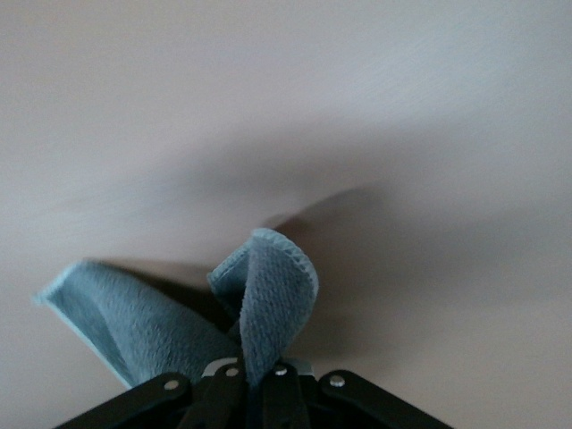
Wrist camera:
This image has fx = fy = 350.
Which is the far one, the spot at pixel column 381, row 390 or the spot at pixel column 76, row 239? spot at pixel column 76, row 239
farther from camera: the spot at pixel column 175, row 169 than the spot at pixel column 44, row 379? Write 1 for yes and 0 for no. 0
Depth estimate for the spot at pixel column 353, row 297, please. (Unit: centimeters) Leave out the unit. 17.8
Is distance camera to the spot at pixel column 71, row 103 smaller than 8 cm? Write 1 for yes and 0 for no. 0
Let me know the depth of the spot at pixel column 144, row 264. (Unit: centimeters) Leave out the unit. 19.7
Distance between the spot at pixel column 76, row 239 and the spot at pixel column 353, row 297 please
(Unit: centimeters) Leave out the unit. 16.3
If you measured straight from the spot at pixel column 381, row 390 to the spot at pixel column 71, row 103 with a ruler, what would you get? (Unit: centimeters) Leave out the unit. 19.9
